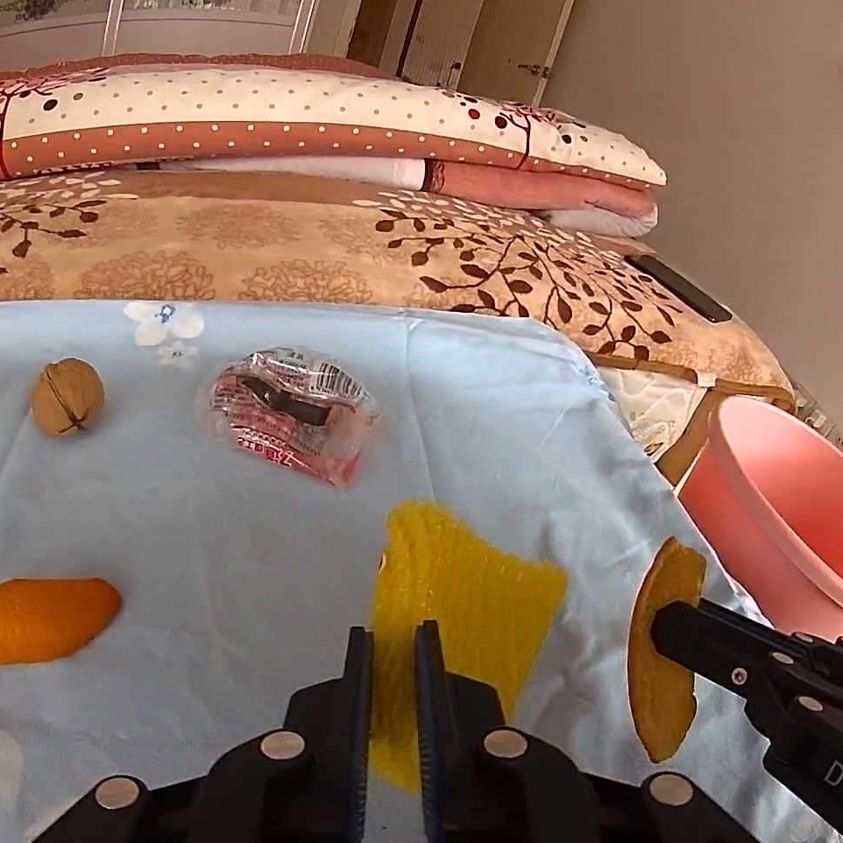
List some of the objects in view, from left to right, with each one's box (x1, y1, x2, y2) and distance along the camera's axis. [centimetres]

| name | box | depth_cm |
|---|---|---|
| walnut | [31, 358, 104, 437] | 19.8 |
| clear plastic wrapper | [203, 348, 380, 488] | 23.8 |
| yellow sponge cloth | [371, 502, 568, 793] | 13.8 |
| black smartphone | [625, 255, 733, 323] | 56.8 |

